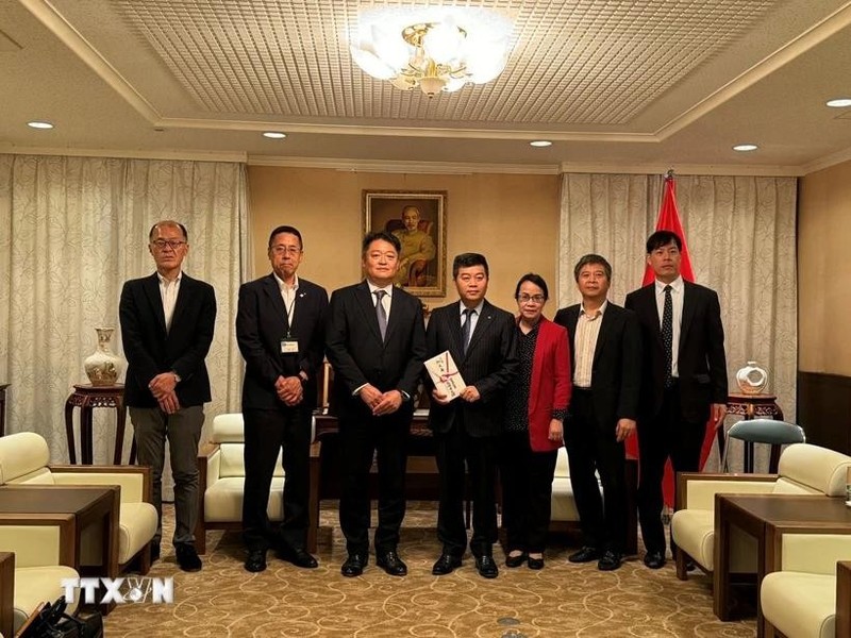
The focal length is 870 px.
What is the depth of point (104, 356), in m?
5.79
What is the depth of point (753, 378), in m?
5.99
